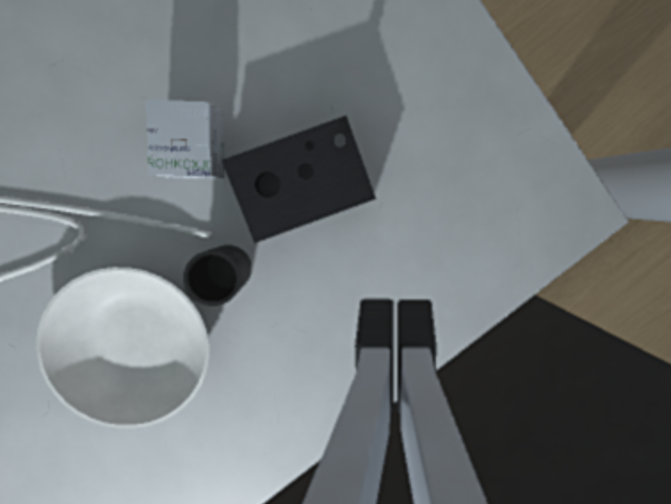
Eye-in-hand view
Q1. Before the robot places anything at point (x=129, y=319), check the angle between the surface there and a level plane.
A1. approx. 0°

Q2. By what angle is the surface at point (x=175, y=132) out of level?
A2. approx. 0°

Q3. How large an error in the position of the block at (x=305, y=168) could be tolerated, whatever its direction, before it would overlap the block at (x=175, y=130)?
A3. approx. 0.7 cm

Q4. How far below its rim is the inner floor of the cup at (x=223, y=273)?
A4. approx. 5.9 cm

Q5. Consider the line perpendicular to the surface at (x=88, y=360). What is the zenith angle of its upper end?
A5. approx. 35°

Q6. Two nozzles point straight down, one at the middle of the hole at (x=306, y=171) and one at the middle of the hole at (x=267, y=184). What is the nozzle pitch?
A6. approx. 3.5 cm

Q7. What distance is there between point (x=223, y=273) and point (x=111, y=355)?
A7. approx. 13.5 cm

